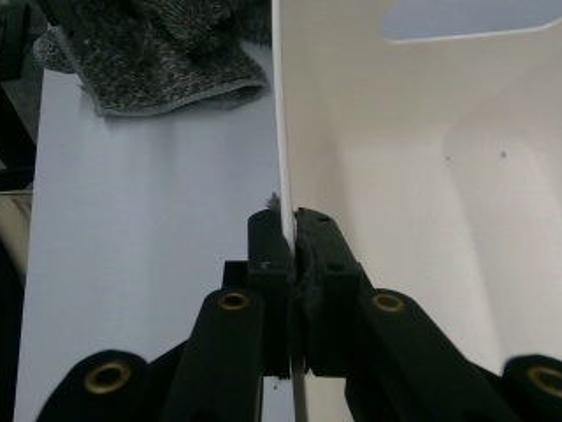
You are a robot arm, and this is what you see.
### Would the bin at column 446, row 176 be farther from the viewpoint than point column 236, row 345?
Yep.

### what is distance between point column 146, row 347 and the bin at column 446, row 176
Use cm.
About 21.2 centimetres.

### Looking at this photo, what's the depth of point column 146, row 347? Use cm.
About 21.7 centimetres.

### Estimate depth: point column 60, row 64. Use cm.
About 23.5 centimetres.

